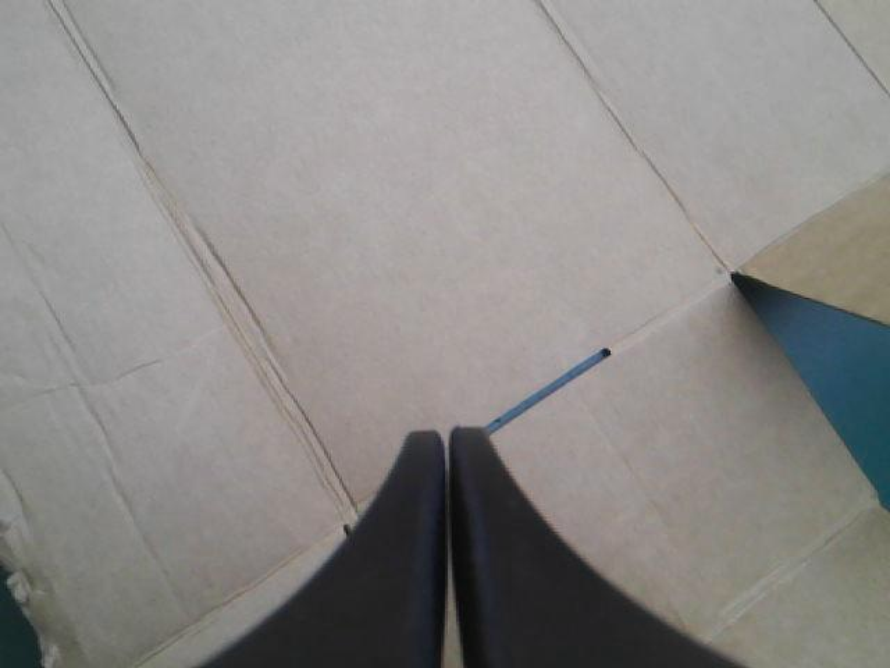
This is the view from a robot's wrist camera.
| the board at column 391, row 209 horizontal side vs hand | left |
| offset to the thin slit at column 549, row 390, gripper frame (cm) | 4 to the right / 6 down / 14 forward |
